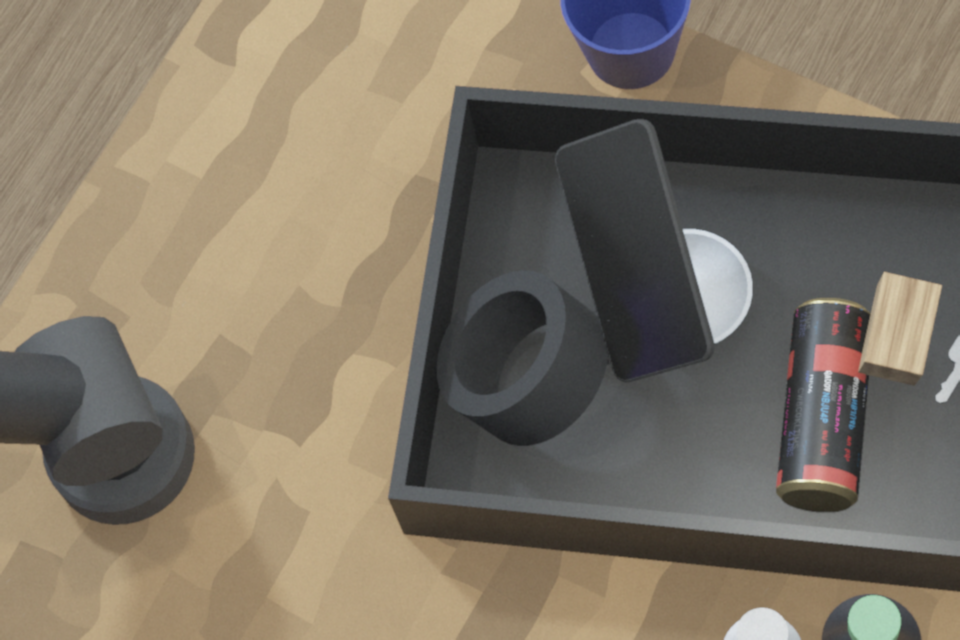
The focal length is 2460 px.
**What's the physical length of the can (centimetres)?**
Maybe 14 centimetres.

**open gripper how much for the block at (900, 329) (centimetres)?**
The block at (900, 329): about 4 centimetres.

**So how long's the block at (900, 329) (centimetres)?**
Maybe 7 centimetres.

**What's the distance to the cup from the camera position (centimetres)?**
The cup sits about 177 centimetres away.

